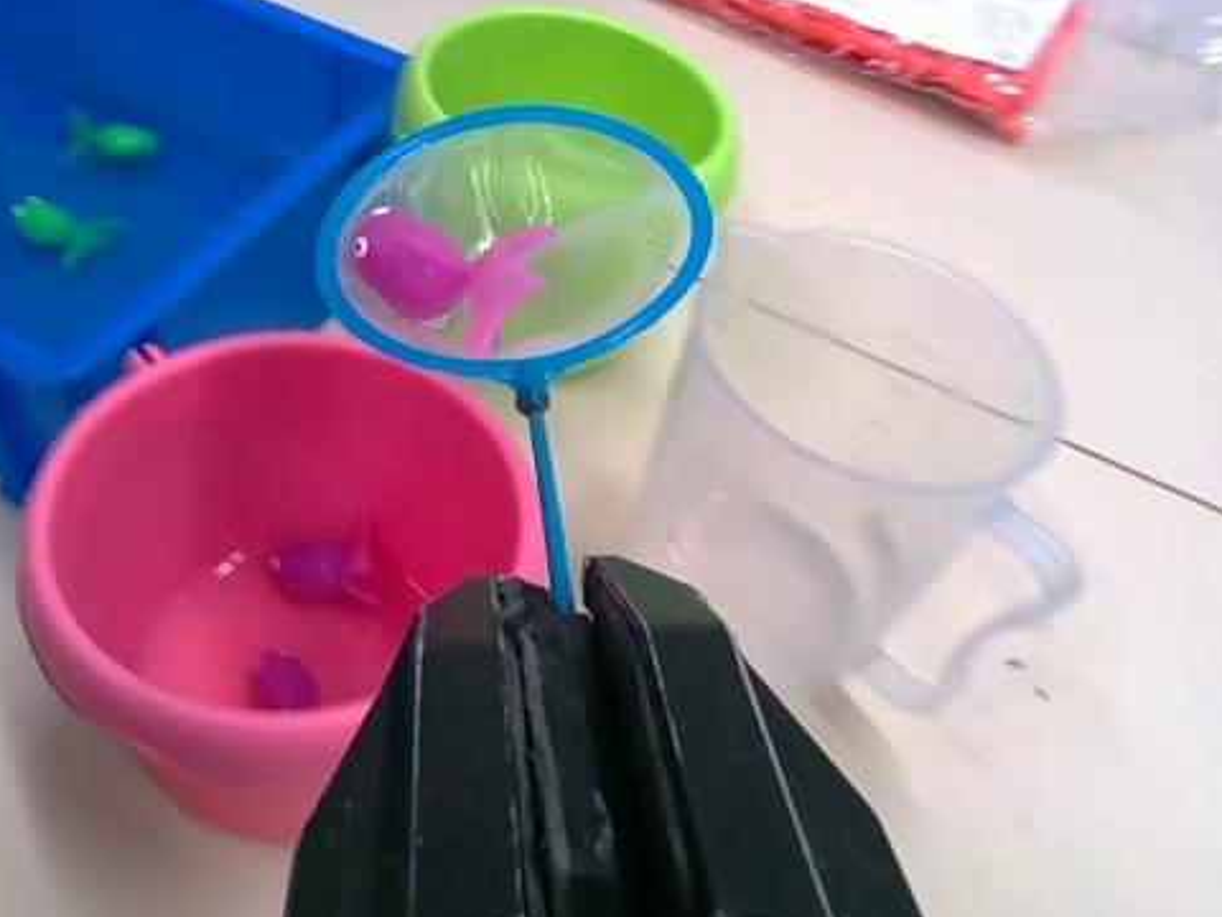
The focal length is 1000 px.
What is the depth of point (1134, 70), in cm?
53.6
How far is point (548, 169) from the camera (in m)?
0.192
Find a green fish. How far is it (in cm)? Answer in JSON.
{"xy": [42, 222], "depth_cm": 35.1}
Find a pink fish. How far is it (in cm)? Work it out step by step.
Pixel: (484, 281)
Edge pixels: (361, 275), (536, 292)
Size in pixels = sqrt((536 - 361)^2 + (292 - 275)^2) = 176 px
Actual size: about 3.4 cm
Depth = focal length * actual size / size in pixels = 1000 * 3.4 / 176 = 19.3 cm
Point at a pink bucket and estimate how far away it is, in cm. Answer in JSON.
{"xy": [240, 447], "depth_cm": 24.4}
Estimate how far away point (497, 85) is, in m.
0.356
